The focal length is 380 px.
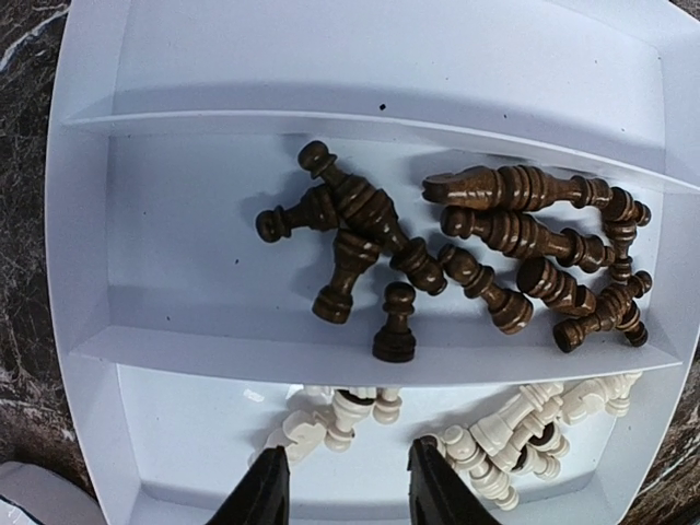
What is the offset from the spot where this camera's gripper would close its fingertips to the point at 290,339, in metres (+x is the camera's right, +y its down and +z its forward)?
(-0.022, -0.025, 0.048)

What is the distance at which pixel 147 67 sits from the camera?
0.121 metres

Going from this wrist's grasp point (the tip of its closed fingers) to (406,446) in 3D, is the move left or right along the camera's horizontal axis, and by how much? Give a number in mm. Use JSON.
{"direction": "right", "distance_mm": 27}

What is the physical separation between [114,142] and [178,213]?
4.2 cm

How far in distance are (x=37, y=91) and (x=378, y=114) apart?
0.156 m

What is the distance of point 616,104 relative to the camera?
0.426ft

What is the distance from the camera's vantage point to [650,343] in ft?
0.473

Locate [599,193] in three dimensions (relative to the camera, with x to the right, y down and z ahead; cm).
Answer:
(10.5, -2.9, 12.5)

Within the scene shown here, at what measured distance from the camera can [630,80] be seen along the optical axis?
0.128 meters

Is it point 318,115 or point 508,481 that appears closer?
point 318,115

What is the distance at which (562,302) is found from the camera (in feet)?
0.423

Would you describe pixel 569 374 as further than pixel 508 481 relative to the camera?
No

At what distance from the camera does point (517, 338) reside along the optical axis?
0.469ft

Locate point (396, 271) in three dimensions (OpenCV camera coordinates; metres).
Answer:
(0.020, 0.003, 0.137)

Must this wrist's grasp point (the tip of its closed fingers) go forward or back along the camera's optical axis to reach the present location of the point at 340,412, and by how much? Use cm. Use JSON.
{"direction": "forward", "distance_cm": 4.5}

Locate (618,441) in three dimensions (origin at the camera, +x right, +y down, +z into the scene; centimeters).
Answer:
(15.5, 9.9, 15.4)

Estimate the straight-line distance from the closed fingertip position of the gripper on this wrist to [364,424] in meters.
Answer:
0.059

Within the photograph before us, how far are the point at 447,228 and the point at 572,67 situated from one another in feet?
0.318

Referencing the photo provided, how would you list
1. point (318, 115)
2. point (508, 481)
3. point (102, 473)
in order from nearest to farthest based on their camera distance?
point (318, 115) < point (102, 473) < point (508, 481)

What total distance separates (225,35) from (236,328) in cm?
11.3

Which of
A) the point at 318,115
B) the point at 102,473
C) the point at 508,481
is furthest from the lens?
the point at 508,481

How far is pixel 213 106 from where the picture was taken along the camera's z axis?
125mm

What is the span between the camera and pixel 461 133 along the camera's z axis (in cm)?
10.5

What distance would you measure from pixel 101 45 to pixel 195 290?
103 mm

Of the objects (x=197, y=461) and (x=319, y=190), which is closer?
(x=319, y=190)

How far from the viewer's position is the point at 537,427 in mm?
143

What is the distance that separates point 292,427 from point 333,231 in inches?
3.06
